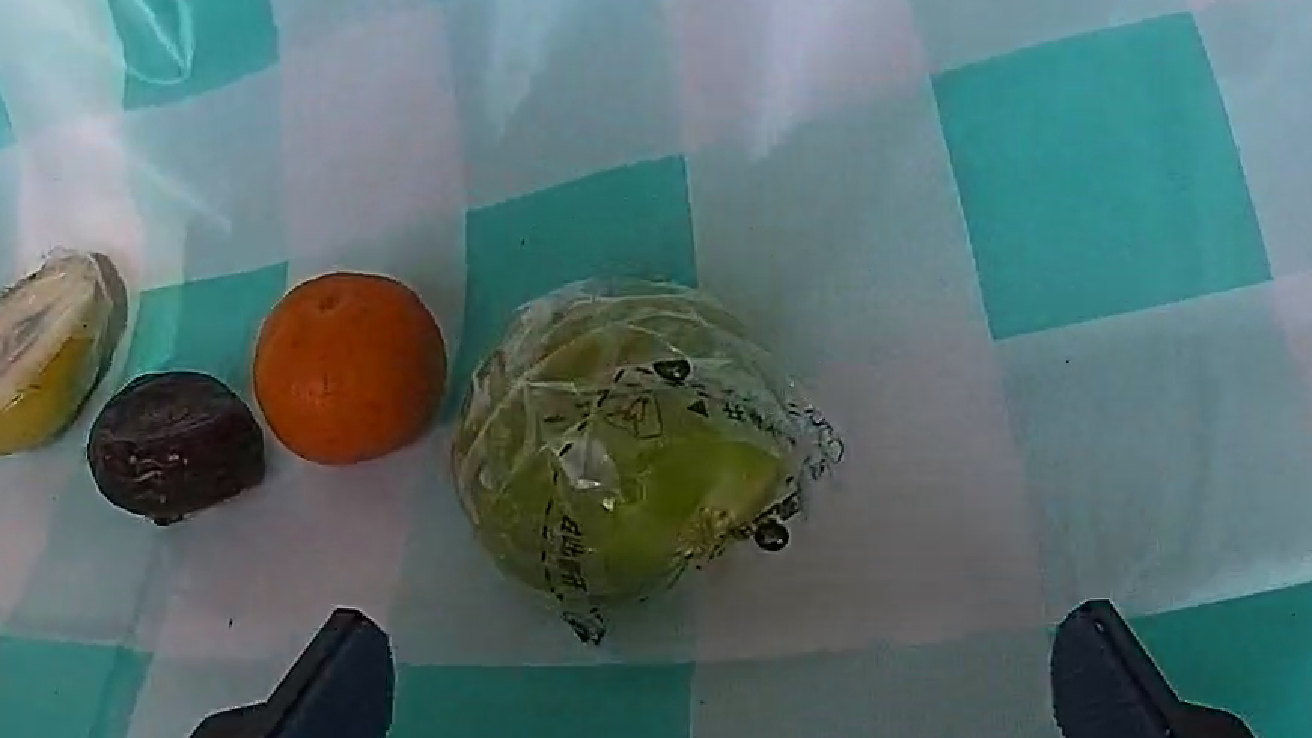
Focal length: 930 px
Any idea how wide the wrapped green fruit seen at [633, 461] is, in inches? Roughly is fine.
It measures about 2in.
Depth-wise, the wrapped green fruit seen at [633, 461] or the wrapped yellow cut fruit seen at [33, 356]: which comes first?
The wrapped green fruit is the nearer one.
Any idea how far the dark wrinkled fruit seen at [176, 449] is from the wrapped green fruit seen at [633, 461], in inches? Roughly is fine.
Roughly 4in.
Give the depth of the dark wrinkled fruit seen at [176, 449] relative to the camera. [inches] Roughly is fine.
That's 7in.
